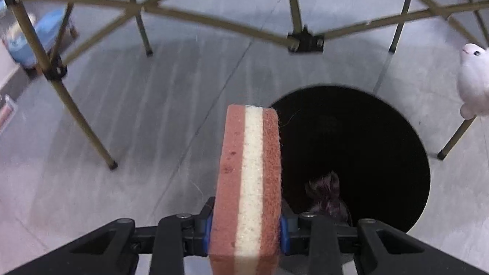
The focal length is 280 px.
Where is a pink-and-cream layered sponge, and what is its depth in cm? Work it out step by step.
Pixel: (249, 181)
Opposite edges: (216, 190), (281, 193)
Apparent span = sqrt((281 - 216)^2 + (193 - 190)^2) = 65 px
True span: about 3.0 cm
Distance from the camera = focal length * true span / apparent span = 280 * 3.0 / 65 = 12.9 cm
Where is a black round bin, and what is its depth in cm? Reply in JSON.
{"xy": [388, 148], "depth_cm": 35.6}
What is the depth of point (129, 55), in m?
0.865
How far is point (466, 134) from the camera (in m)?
0.626
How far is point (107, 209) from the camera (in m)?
0.552
